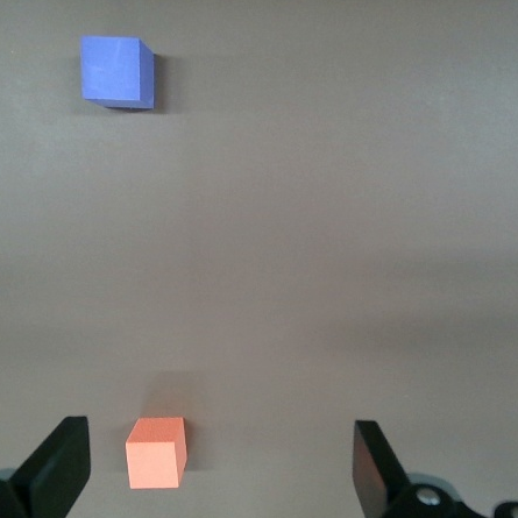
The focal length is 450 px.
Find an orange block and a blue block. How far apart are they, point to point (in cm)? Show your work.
Orange block: at (155, 444), depth ≈ 54.0 cm
Blue block: at (116, 62), depth ≈ 45.1 cm
Offset across the image ≈ 42.1 cm
Depth offset = 54.0 - 45.1 = 8.9 cm
Straight-line distance = sqrt(offset across the image^2 + depth offset^2) = sqrt(42.1^2 + 8.9^2) = 43.0 cm
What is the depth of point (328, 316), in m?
0.565
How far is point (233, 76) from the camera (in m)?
0.510
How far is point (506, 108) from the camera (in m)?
0.514
